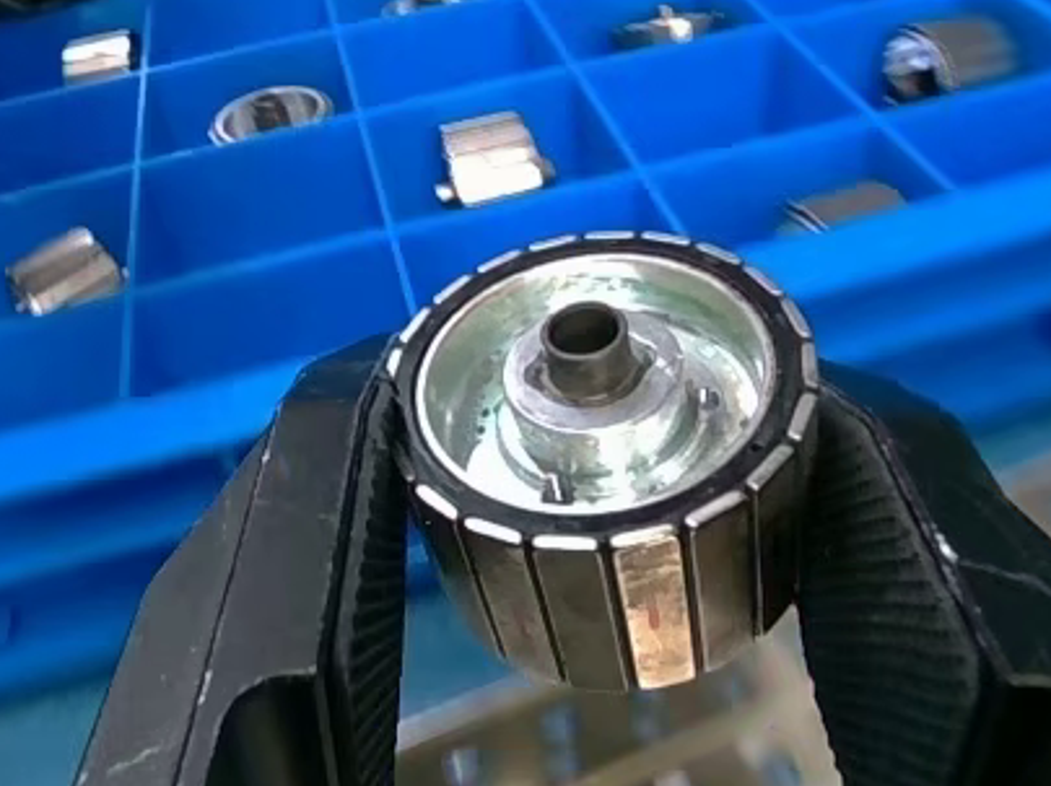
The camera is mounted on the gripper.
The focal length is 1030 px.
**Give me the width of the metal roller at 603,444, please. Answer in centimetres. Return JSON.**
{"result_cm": 3.1}

